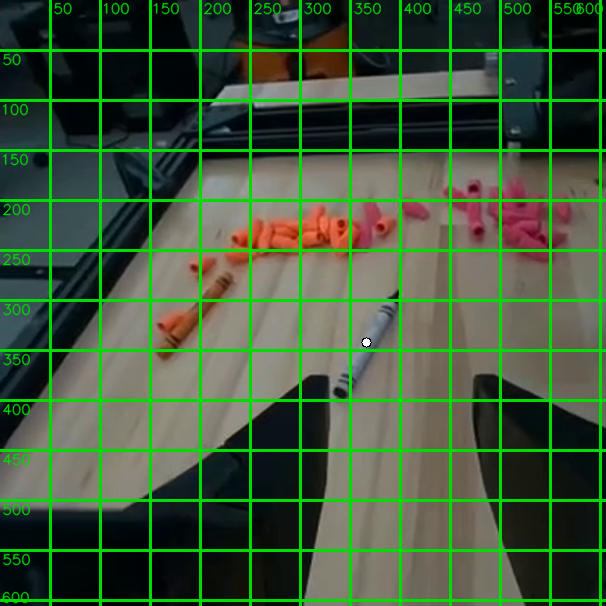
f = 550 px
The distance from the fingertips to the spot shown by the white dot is 23 cm.
